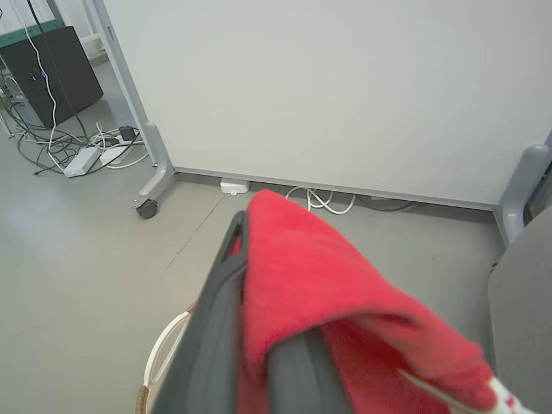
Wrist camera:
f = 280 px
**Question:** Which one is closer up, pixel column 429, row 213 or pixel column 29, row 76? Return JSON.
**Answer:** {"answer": "pixel column 429, row 213"}

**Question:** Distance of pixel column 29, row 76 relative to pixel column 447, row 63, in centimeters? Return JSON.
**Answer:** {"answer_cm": 180.2}

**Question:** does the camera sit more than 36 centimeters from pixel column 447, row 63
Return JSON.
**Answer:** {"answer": true}

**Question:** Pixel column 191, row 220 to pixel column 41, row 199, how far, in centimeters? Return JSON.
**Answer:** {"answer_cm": 67.3}

